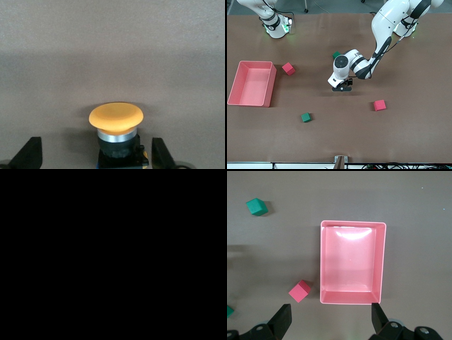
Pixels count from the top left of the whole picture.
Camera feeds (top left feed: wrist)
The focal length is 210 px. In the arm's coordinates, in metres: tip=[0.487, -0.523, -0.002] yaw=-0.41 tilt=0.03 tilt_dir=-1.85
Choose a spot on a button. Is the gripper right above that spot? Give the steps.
Button: pixel (117, 142)
Where the gripper would land: (96, 150)
Offset right in the picture ≈ 0.017 m
Offset up in the picture ≈ 0.017 m
Picture right, in the arm's axes = (cos(yaw), sin(yaw)) = (cos(-0.41), sin(-0.41)) = (0.917, -0.399)
Picture up, in the arm's axes = (-sin(yaw), cos(yaw)) = (0.399, 0.917)
Move = offset right * picture right + offset up * picture up = 0.017 * (0.917, -0.399) + 0.017 * (0.399, 0.917) = (0.022, 0.009) m
Target = tip + move = (0.487, -0.523) + (0.022, 0.009) = (0.509, -0.514) m
Length of the move = sqrt(0.022^2 + 0.009^2) = 0.024 m
Lined up (within 0.02 m)? 0.024 >= 0.02, so no
